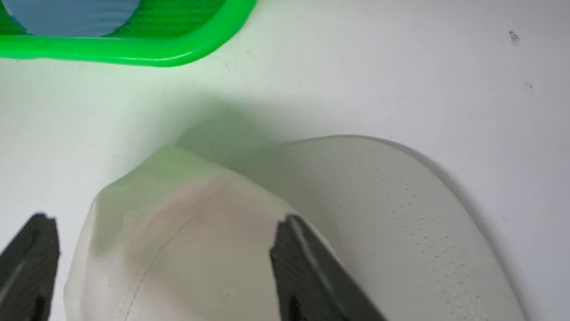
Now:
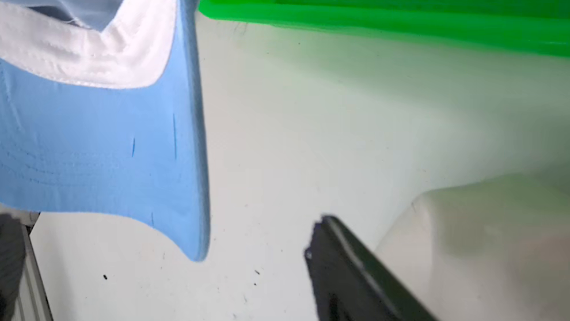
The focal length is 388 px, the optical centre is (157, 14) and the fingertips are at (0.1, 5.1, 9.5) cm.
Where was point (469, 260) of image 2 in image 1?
[107, 255]
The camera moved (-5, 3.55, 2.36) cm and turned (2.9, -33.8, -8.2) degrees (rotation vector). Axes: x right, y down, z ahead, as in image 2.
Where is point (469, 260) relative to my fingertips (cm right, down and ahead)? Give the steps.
Same point in image 1: (107, 255)
Lens distortion: small
With the camera's turn undone = (107, 255) rotated by (-2.9, 33.8, 8.2) degrees = (309, 311)
Shift in x = 309 - 469 = -160 px
Pixels from centre = 309 - 157 = 152 px
Depth = (focal length * move right - pixels from centre * move ahead) / shift = (388 * (-5) - 152 * 2.36) / (-160) = (-1940 - 358.72) / (-160) = -2298.72 / (-160) = 14.4 cm
Right of the camera ~ 11.6 cm
Down from the camera ~ 8.5 cm
Offset = (right, down, depth) - fingertips = (11.6, 8.5, 14.4) - (0.1, 5.1, 9.5) = (11.5, 3.4, 4.9) cm
If I closed now, would that point be between the fingertips? no
